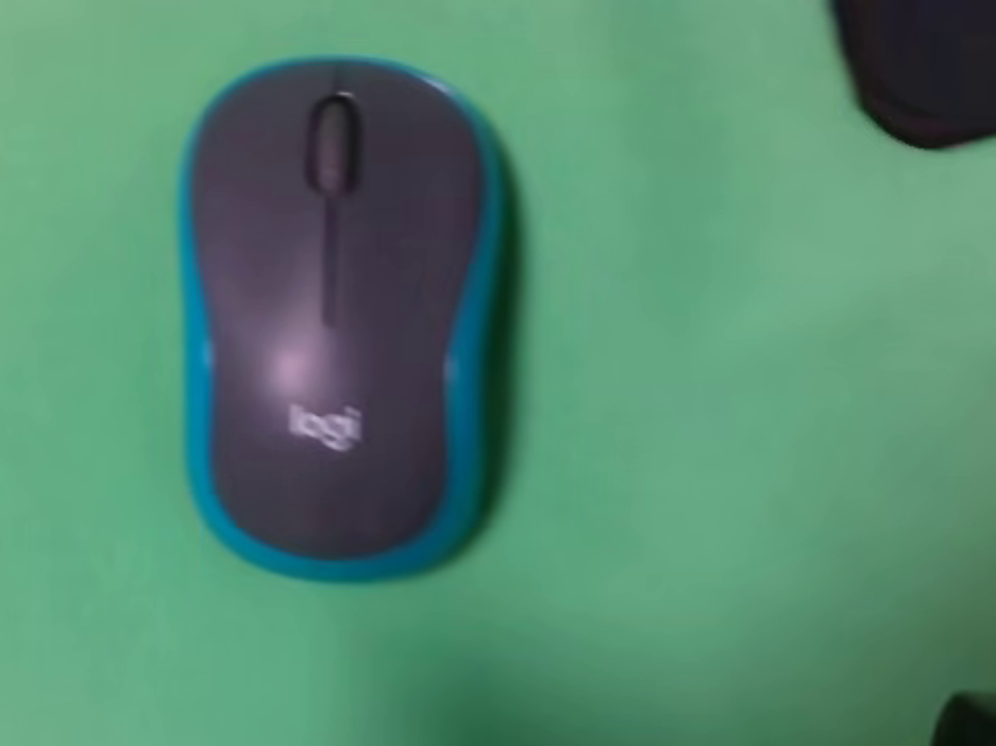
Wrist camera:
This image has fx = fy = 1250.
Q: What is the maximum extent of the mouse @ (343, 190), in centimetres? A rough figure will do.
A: 10 centimetres.
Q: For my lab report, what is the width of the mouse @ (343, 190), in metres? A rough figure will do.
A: 0.05 metres.
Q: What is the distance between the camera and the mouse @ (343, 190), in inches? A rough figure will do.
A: 9 inches.
